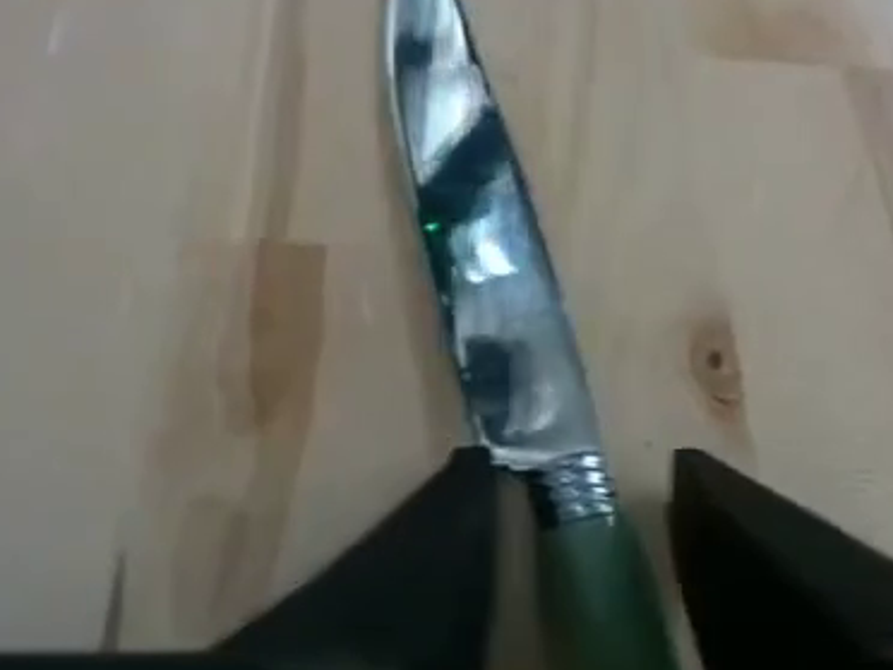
the blade horizontal offset from tool tip: 1.1 cm to the left
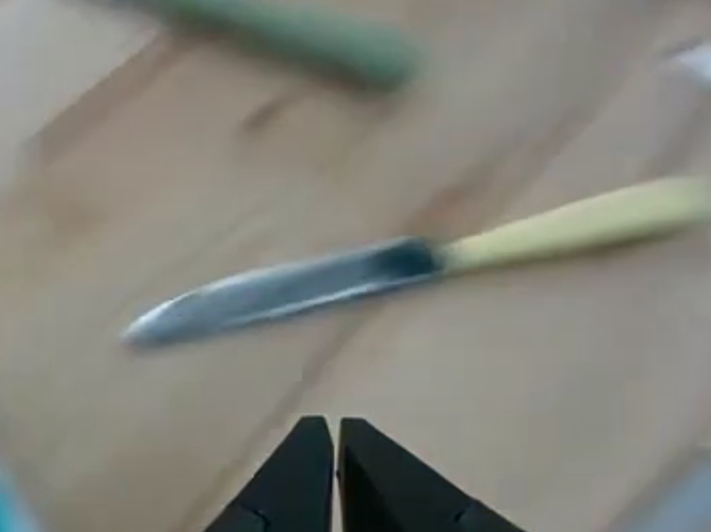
the blade seen at <276, 293> horizontal offset from tool tip: 1.0 cm to the left
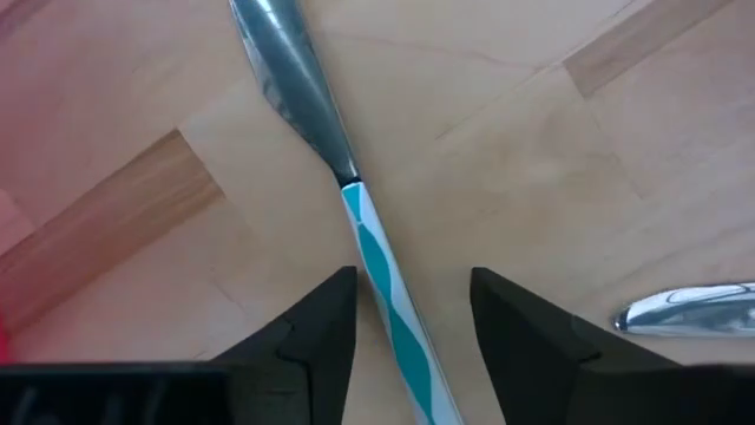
the light-blue-handled knife seen at <289, 72> horizontal offset from tool tip: 3.4 cm to the left
